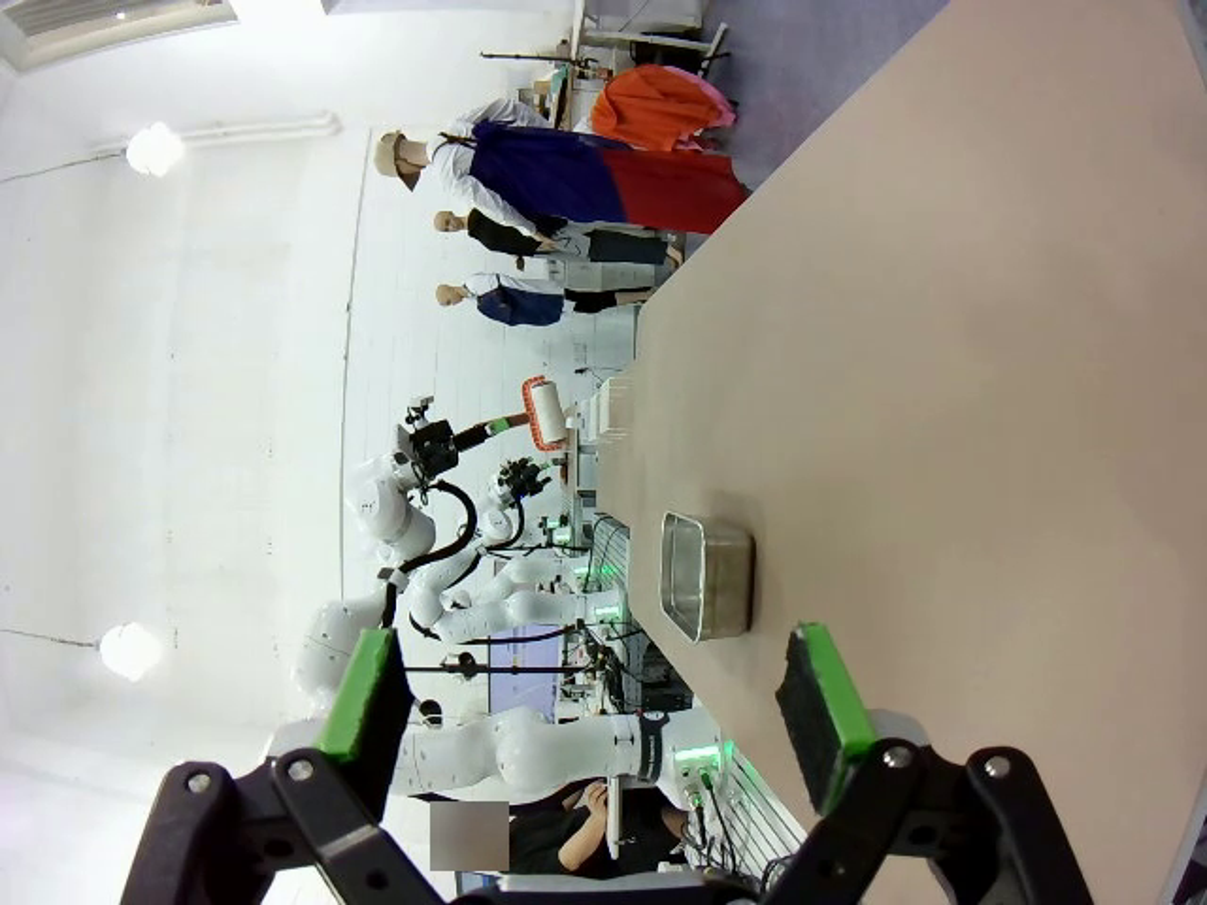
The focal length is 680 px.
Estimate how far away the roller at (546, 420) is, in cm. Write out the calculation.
Actual span ~ 12.8 cm
Endpoints: (537, 378), (553, 449)
Span in pixels = sqrt((553 - 537)**2 + (449 - 378)**2) = 73 px
Distance = focal length * actual span / span in pixels = 680 * 12.8 / 73 = 119.2 cm
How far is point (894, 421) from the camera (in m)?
0.424
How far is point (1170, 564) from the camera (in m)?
0.203
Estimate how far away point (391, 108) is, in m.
4.302
